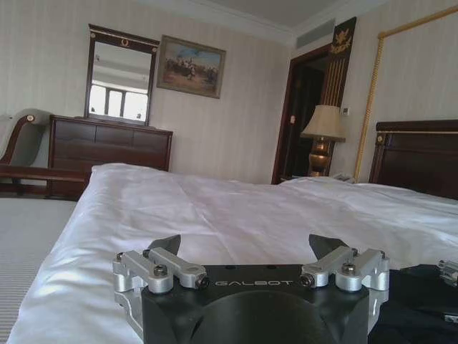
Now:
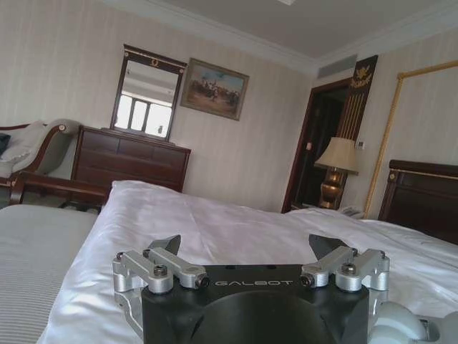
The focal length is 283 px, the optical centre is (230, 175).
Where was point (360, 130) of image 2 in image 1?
[343, 95]
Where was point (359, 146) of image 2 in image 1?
[344, 112]
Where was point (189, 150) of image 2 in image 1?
[171, 133]
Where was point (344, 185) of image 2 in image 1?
[332, 154]
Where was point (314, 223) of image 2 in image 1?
[308, 191]
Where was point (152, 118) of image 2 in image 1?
[129, 103]
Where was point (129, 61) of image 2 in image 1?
[96, 43]
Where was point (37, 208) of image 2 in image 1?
[10, 201]
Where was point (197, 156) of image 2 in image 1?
[179, 138]
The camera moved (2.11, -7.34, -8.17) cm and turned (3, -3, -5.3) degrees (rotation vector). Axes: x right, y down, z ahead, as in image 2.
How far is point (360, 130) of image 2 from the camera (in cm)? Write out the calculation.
In image 1: (343, 95)
Lens distortion: small
Corrected for the turn = (343, 95) rotated by (-3, 3, 5.3) degrees = (365, 121)
Parallax in y = 121 - 130 = -9 px, too small to triangulate
Depth ≈ 294.6 cm
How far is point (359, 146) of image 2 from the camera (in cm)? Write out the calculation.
In image 1: (344, 112)
Lens distortion: small
Corrected for the turn = (344, 112) rotated by (-3, 3, 5.3) degrees = (365, 138)
Parallax in y = 138 - 146 = -8 px, too small to triangulate
Depth ≈ 290.9 cm
